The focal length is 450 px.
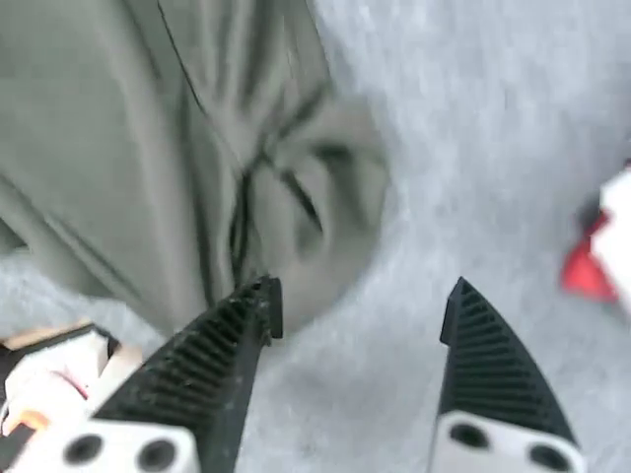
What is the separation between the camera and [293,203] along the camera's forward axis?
8.73 inches

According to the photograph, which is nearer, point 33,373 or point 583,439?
point 33,373

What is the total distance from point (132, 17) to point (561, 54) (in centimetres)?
18.7

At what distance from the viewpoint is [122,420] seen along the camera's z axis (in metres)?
0.079

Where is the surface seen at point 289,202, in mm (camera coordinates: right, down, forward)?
(-10, -14, 221)

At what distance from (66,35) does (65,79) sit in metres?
0.018

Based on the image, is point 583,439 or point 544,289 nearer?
point 544,289

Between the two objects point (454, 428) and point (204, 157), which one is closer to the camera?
point (454, 428)

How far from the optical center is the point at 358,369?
0.862ft

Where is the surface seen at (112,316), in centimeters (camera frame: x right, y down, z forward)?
(-10.8, 4.7, 24.7)

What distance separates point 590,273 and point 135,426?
22.4 centimetres

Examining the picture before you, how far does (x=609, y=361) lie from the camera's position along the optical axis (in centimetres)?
26.4

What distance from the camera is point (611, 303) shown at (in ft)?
0.807

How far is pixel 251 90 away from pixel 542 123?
13.5 centimetres

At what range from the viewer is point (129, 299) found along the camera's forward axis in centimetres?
24.3

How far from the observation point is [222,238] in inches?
9.05

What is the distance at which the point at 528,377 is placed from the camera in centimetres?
9.1

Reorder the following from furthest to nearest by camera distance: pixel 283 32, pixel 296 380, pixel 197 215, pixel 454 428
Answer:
pixel 296 380 → pixel 197 215 → pixel 283 32 → pixel 454 428

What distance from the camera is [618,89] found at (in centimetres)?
20.5

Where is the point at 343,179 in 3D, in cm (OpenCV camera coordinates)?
(1.6, -2.5, 21.6)

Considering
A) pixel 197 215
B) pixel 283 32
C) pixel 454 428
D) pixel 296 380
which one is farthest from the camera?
pixel 296 380

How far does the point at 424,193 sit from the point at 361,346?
9.6 centimetres

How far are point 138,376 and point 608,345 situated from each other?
27.0cm
